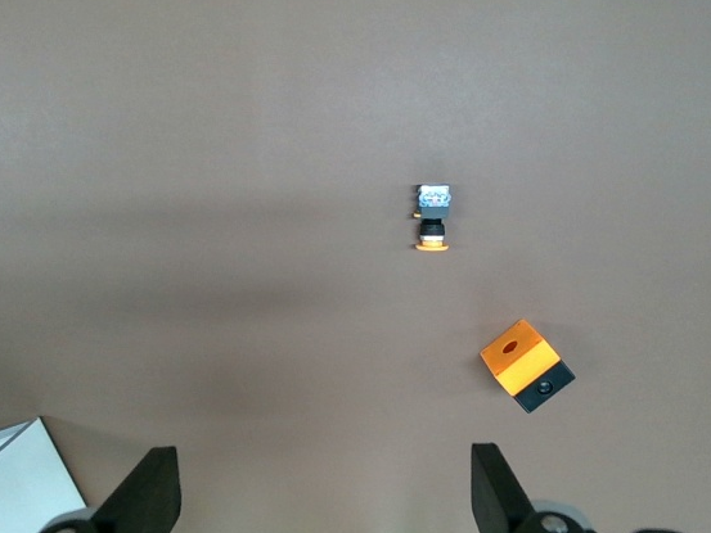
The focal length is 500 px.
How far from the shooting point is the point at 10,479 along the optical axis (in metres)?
0.575

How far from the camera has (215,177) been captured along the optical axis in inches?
23.32

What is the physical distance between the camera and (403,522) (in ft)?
2.319

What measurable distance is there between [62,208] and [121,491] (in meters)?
0.575

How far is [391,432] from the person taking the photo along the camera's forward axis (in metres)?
0.672

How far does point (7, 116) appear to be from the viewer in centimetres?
57.3

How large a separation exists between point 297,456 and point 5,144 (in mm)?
531

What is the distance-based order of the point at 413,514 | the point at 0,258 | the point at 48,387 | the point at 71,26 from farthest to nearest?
1. the point at 413,514
2. the point at 48,387
3. the point at 0,258
4. the point at 71,26

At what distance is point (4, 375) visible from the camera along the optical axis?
2.122 ft

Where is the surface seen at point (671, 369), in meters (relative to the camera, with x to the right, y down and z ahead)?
(0.422, 0.137, 0.654)

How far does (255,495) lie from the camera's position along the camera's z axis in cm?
69.3

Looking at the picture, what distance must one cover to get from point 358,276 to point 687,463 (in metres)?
0.538

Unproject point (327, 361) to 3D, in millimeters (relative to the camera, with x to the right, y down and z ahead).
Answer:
(-37, 124, 648)

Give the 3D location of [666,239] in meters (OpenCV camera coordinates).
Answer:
(0.388, -0.034, 0.613)

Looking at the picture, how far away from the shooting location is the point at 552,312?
2.081 ft

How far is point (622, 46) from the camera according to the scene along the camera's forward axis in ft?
1.842

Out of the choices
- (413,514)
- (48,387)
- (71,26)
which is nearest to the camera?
(71,26)

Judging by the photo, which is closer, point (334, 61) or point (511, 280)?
point (334, 61)

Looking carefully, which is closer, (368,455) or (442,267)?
(442,267)

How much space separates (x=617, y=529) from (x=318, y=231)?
2.011 ft

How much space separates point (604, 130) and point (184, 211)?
1.670 feet

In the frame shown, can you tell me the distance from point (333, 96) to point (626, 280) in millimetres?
429
